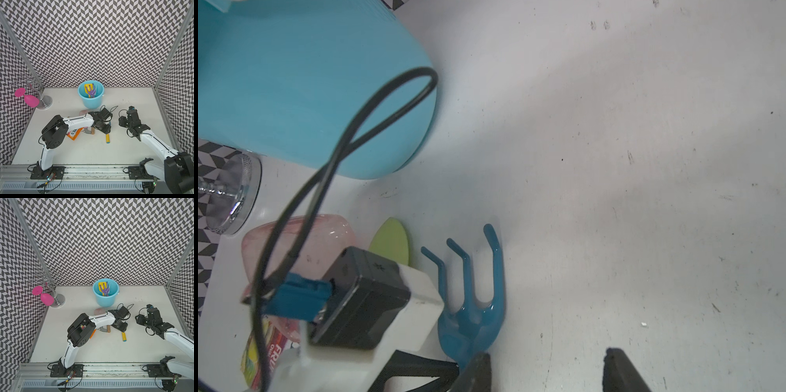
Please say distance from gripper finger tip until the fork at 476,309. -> My estimate: 13.0 cm.
